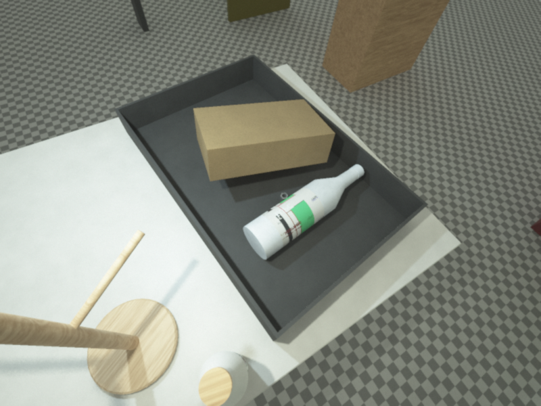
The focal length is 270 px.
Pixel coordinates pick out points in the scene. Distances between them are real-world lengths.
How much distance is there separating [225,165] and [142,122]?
328 mm

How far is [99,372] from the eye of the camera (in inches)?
16.62

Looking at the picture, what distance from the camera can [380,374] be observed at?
1194mm

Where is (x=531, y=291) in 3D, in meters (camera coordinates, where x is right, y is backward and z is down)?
(1.396, -1.434, 0.471)

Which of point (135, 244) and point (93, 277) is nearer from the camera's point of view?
point (135, 244)

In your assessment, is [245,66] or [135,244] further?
[245,66]

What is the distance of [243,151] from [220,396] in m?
0.372

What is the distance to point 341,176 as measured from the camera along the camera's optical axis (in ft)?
1.944

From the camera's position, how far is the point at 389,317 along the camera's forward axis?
1.315 metres

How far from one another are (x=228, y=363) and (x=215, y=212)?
331mm

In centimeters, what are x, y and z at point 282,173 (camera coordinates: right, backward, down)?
(2.9, -65.1, -7.1)

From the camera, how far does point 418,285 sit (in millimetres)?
1404

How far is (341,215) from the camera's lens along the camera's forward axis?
0.605 m

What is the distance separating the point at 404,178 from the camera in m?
1.746

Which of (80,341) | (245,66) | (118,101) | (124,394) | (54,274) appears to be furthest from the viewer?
(118,101)

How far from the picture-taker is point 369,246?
57.2cm

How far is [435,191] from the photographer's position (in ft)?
5.620

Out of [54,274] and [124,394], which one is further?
[54,274]

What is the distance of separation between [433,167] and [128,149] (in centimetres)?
185.7

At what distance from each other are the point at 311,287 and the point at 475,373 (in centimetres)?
126.4

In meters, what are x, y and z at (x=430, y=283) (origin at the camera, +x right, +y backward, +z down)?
(0.844, -1.416, 0.423)

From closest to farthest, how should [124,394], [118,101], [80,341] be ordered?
[80,341] → [124,394] → [118,101]

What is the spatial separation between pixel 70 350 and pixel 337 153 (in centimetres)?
66.8
